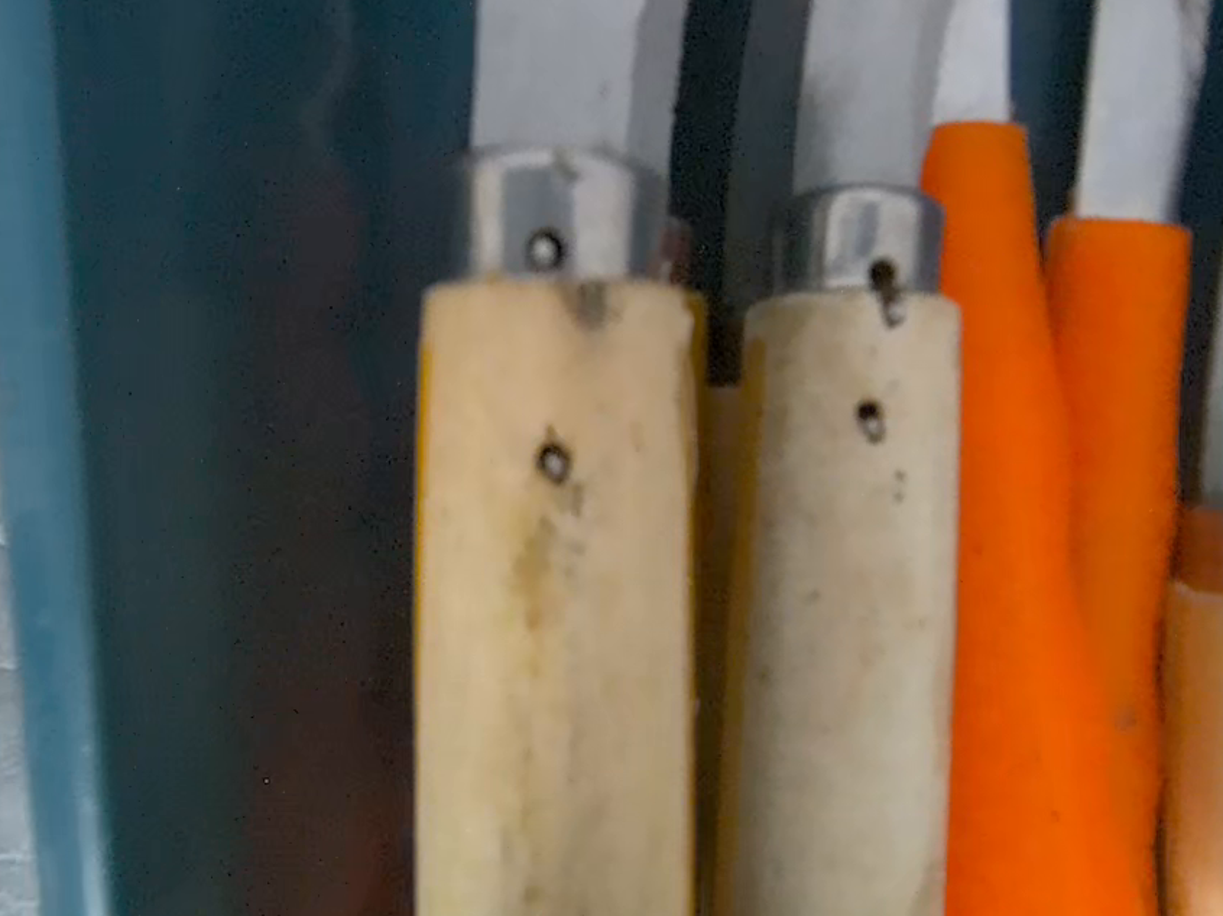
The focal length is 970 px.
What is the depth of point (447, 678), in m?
0.072
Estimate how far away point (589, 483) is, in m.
0.068
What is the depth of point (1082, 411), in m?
0.108
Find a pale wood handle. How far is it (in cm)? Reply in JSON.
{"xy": [552, 476], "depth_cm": 6.8}
